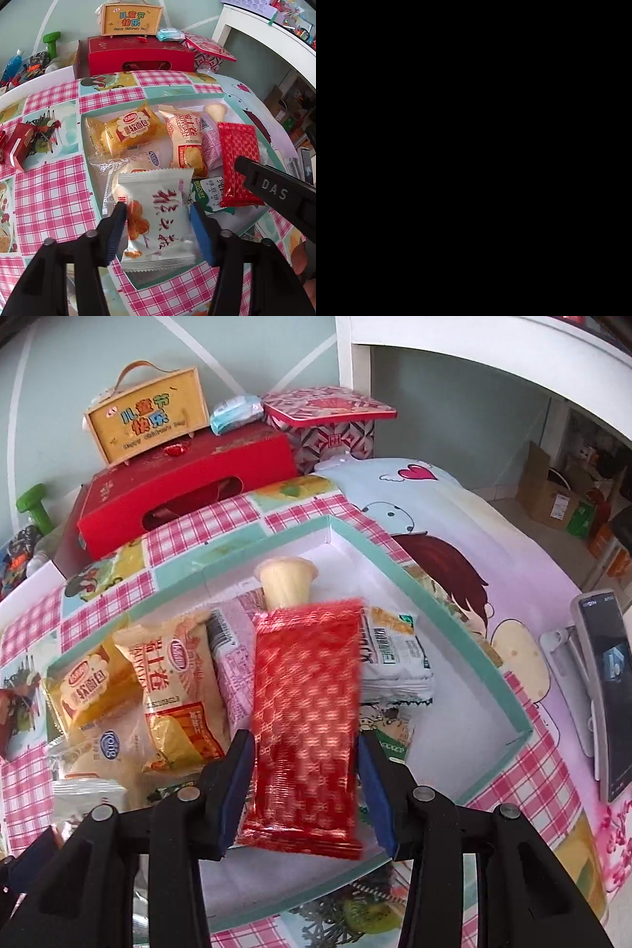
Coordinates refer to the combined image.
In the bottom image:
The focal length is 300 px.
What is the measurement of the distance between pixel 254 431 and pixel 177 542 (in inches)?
10.67

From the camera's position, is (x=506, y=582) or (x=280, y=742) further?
(x=506, y=582)

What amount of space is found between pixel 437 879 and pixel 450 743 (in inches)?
5.18

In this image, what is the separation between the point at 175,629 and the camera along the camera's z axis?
16.2 centimetres

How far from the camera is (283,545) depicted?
9.86 inches

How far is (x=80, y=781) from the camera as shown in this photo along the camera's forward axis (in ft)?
0.365

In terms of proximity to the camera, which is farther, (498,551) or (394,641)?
(498,551)

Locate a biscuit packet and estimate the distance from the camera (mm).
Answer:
[399, 656], 153 mm

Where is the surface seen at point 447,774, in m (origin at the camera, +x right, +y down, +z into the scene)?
(0.080, 0.083, 0.152)

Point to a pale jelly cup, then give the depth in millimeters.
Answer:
(287, 579), 202 millimeters

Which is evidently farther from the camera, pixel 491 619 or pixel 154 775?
pixel 491 619

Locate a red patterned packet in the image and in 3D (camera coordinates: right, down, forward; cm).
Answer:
(306, 704), at (-0.4, 3.3, 13.2)

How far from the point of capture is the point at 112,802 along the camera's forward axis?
0.361ft

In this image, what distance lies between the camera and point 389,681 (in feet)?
0.486

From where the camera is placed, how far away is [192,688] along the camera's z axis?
0.494 feet

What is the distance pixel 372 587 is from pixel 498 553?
148 millimetres

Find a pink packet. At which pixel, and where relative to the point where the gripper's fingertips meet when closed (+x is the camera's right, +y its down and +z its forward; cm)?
(232, 666), offset (-4.2, -2.9, 3.8)

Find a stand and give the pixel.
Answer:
[570,689]

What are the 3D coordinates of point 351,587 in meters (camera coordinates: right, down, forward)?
(0.028, -0.035, 0.235)

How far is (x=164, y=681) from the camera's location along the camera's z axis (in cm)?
14.5

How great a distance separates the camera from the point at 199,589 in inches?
9.22

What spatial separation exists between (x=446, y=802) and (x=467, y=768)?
104 millimetres
